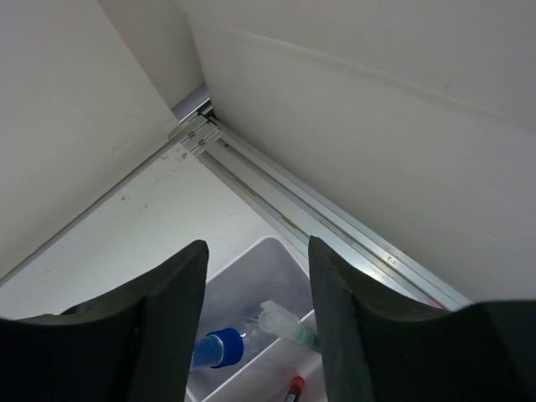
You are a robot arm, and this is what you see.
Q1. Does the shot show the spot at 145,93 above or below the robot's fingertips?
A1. above

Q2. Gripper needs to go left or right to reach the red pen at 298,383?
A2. right

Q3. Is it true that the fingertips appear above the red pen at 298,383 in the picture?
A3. yes

